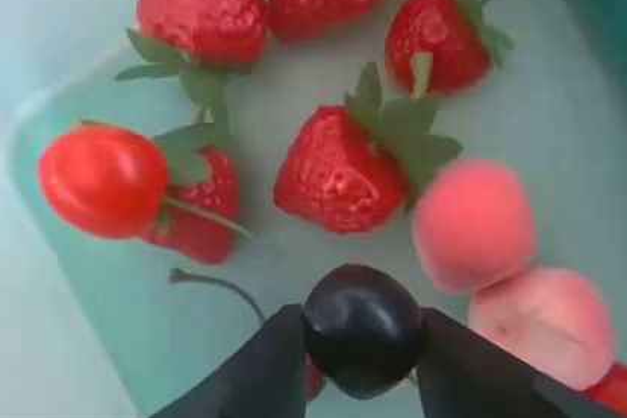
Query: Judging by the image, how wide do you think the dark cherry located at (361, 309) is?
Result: 25 mm.
